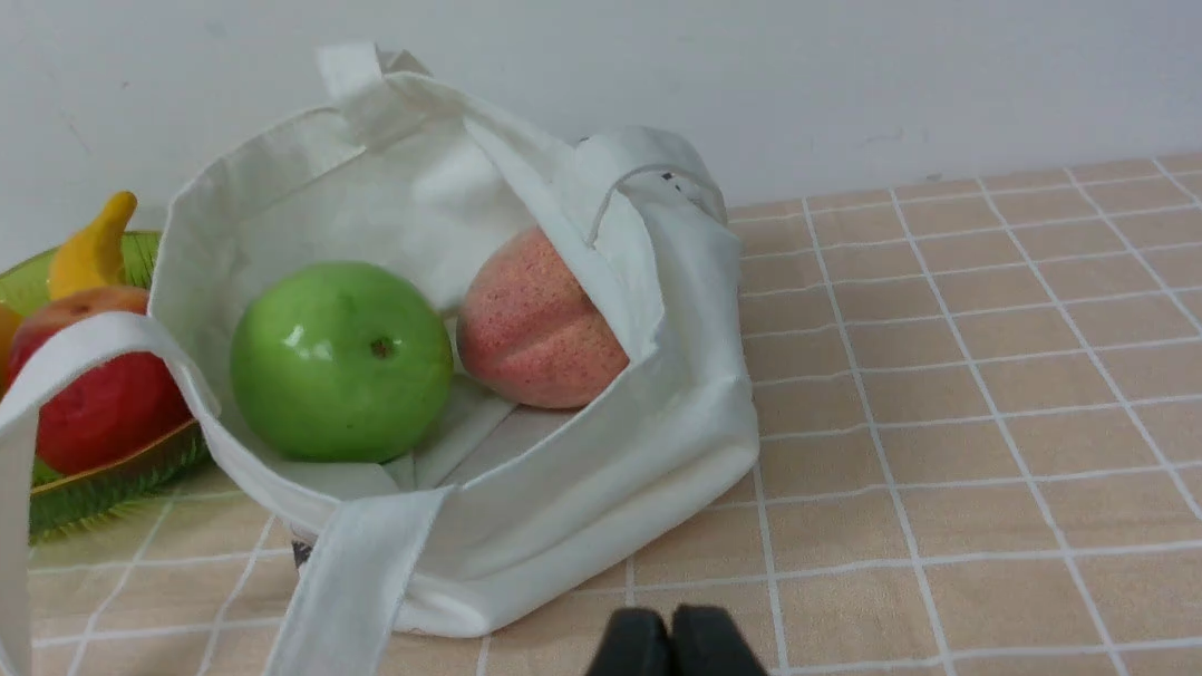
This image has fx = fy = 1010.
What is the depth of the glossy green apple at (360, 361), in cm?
36.6
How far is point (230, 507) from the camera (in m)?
0.412
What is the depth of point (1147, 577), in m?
0.329
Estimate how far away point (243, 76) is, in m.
0.551
